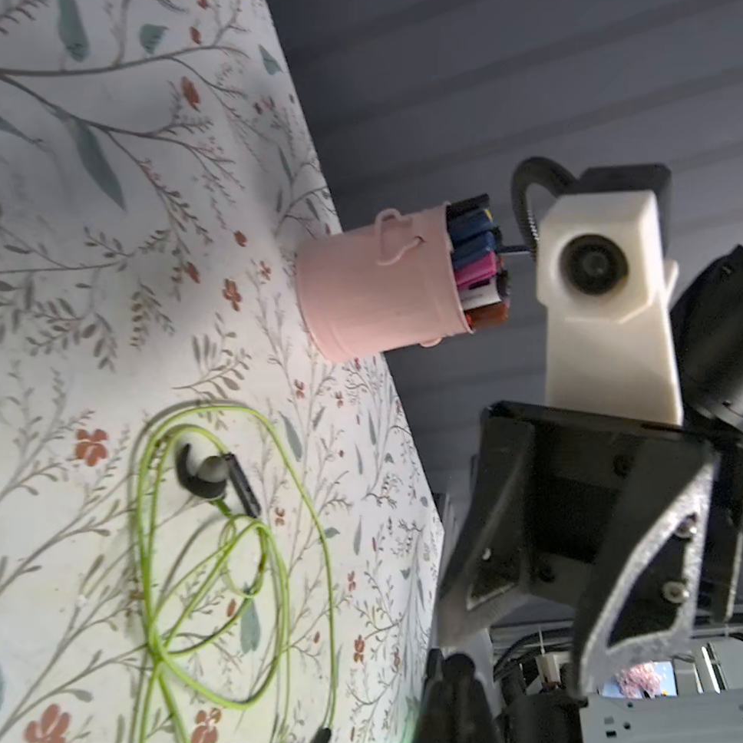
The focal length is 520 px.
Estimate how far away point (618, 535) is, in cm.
14.3
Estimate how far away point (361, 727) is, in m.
0.365
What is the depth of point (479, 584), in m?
0.167
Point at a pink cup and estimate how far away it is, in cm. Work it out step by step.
Pixel: (377, 280)
Endpoints: (299, 299), (451, 268)
Size in pixels = √((451 − 299)² + (299 − 268)²) = 155 px
True size ≈ 11.4 cm
Distance from the camera = focal length × true size ÷ size in pixels = 520 × 11.4 ÷ 155 = 38.2 cm
